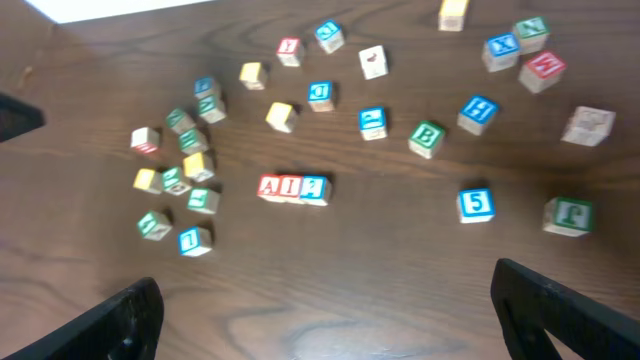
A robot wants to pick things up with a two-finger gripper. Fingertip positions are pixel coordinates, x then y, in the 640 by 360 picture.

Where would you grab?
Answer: [[268, 142], [302, 101]]

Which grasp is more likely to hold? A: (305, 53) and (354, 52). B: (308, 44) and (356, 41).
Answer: B

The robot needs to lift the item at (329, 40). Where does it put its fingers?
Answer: [[317, 52], [345, 31]]

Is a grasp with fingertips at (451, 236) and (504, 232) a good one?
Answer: No

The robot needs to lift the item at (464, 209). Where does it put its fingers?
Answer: [[448, 210], [499, 206]]

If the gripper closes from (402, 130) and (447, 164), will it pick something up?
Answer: Yes

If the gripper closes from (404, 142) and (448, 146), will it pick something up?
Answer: Yes

